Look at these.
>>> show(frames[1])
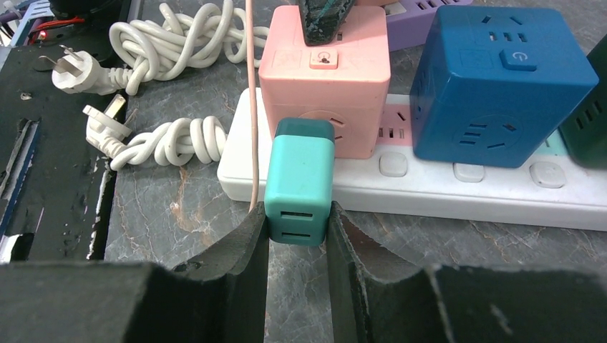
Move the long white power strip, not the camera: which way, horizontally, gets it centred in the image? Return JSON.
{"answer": "left"}

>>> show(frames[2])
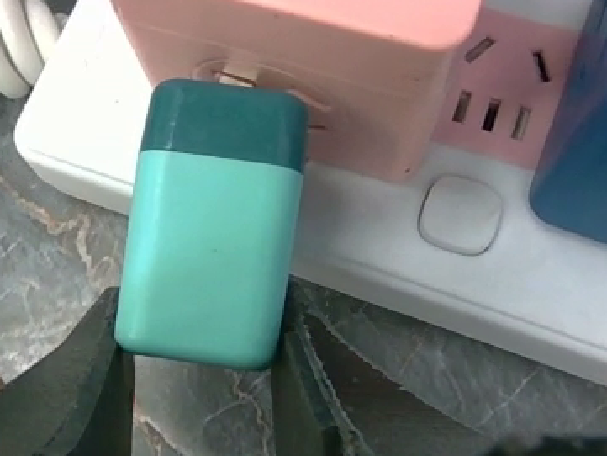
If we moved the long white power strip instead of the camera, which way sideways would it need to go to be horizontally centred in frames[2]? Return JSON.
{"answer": "left"}

